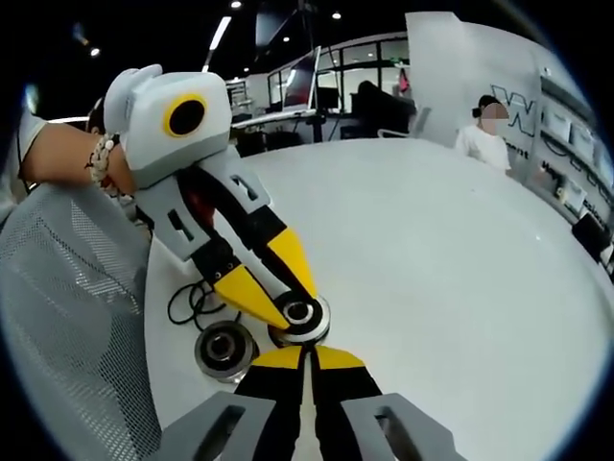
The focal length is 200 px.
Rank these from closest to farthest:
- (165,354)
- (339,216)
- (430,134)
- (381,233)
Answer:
1. (165,354)
2. (381,233)
3. (339,216)
4. (430,134)

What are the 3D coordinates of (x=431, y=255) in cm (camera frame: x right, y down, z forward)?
(13.0, 1.2, 19.0)

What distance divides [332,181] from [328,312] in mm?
266

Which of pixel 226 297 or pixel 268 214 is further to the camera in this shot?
pixel 268 214

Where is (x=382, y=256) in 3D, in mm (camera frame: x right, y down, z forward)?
(72, 12, 192)

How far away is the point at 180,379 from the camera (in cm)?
9.9

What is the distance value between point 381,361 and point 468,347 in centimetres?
7.7

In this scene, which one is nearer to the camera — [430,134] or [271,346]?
[271,346]

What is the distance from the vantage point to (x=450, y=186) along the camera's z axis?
34.8cm

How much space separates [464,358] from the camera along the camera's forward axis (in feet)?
0.334

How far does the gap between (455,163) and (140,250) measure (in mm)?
847

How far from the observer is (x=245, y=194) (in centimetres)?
13.1

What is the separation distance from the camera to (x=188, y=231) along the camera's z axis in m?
0.107

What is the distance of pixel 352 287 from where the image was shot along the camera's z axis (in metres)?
0.165

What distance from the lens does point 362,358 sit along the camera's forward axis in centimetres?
11.7

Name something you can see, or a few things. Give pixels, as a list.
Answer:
- rubber ring [326, 313]

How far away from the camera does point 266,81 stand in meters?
3.678

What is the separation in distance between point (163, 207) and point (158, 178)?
0.021 m
